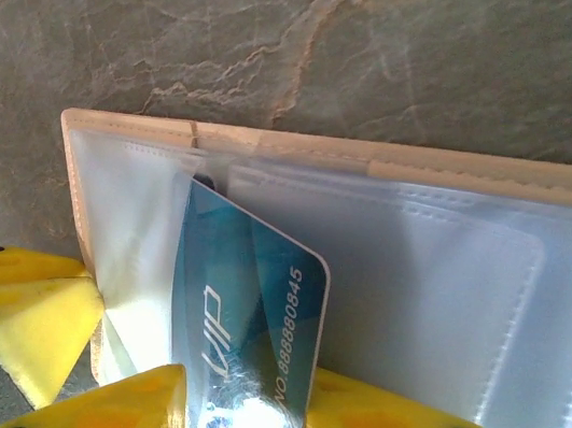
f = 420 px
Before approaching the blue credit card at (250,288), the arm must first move 0.2 centimetres to the right and 2.7 centimetres up.
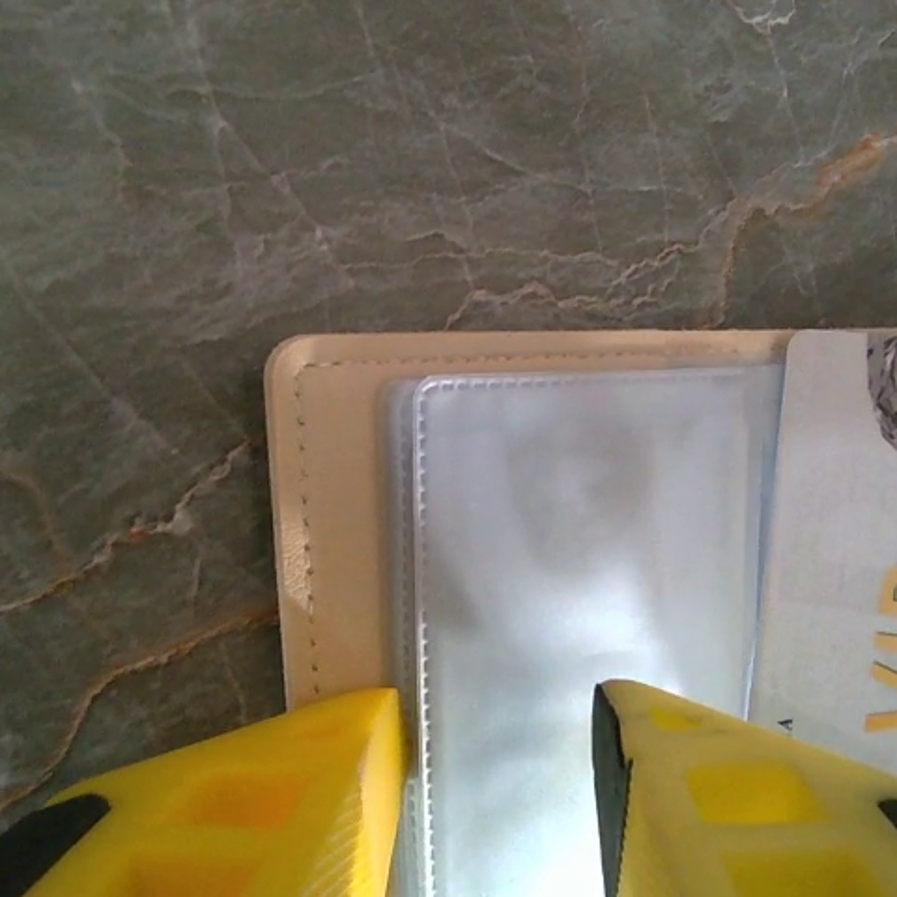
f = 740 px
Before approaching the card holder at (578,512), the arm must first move 1.1 centimetres to the right and 2.1 centimetres up.
